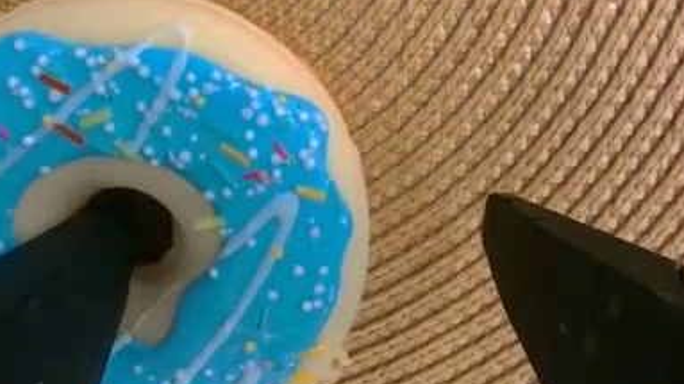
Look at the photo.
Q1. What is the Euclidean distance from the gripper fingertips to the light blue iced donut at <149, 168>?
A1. About 3.9 cm from the light blue iced donut at <149, 168>.

